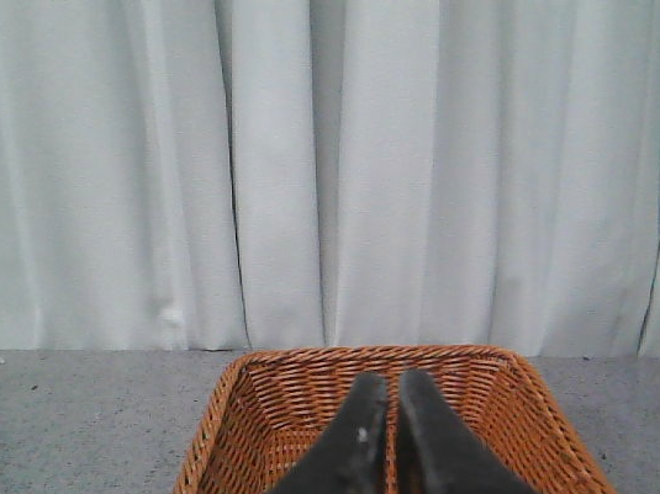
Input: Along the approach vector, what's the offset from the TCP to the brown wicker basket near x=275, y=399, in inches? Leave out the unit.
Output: 13.0
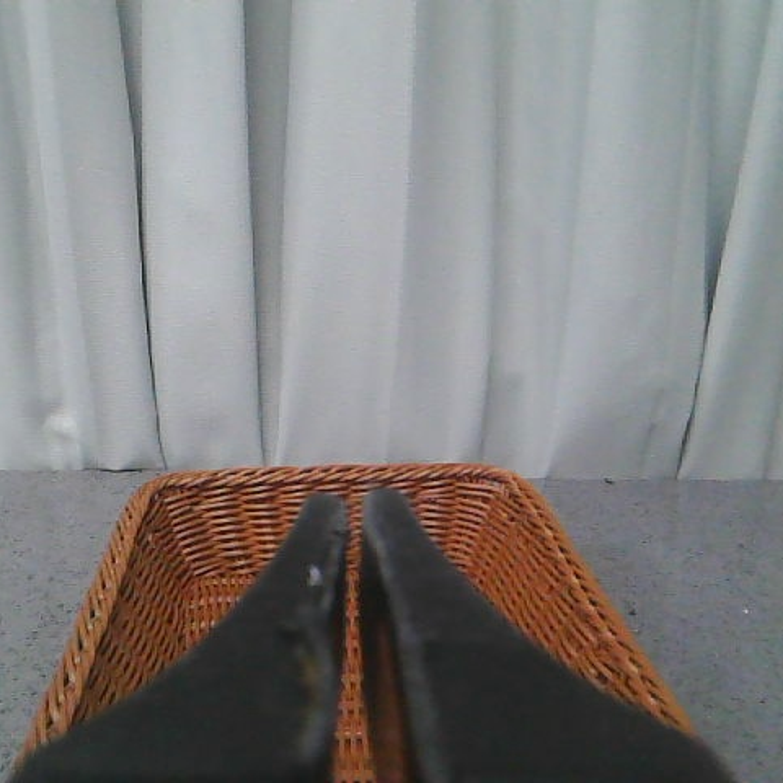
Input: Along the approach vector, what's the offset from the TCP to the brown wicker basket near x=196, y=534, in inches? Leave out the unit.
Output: 13.0
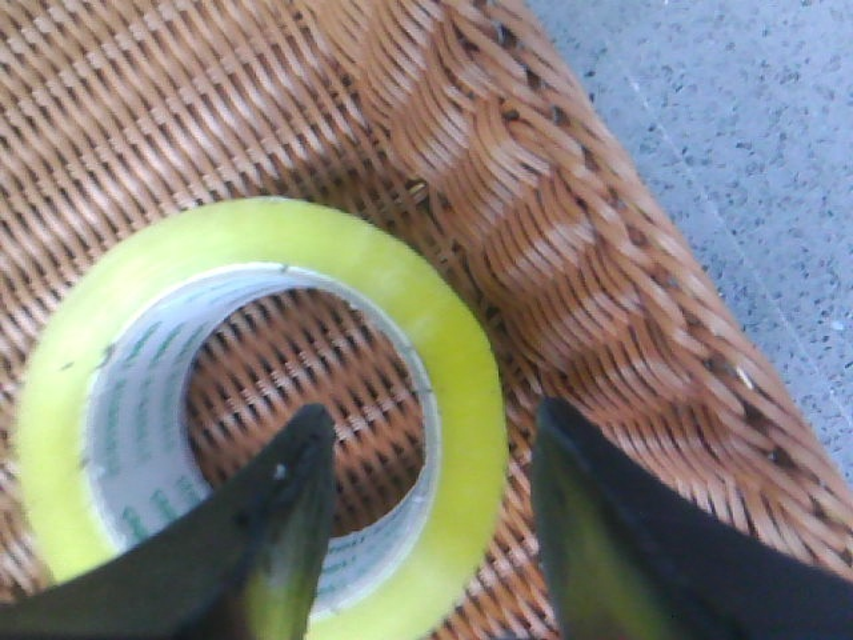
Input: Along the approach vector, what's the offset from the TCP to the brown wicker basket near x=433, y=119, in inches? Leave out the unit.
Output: 3.4
